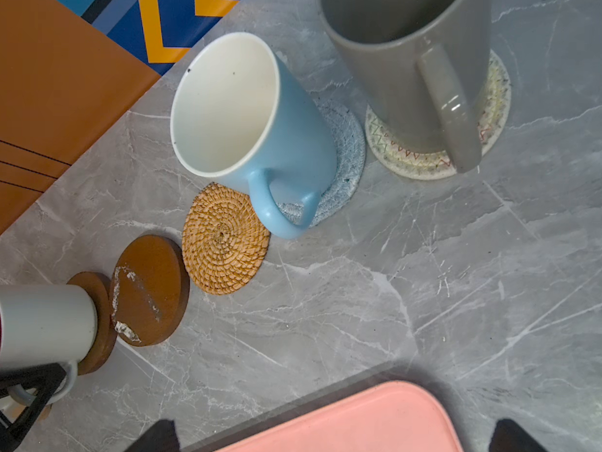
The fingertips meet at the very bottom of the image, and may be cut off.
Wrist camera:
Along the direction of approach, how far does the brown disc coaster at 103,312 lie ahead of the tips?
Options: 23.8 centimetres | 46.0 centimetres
23.8 centimetres
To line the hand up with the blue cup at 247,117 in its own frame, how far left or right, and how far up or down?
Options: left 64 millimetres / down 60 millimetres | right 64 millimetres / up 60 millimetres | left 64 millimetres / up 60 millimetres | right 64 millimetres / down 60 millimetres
left 64 millimetres / up 60 millimetres
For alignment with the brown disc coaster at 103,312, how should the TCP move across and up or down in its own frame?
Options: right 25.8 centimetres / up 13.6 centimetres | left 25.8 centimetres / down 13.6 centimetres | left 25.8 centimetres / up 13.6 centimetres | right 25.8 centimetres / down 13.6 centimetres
left 25.8 centimetres / down 13.6 centimetres
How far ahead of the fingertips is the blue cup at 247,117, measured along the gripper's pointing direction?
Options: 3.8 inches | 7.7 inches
7.7 inches
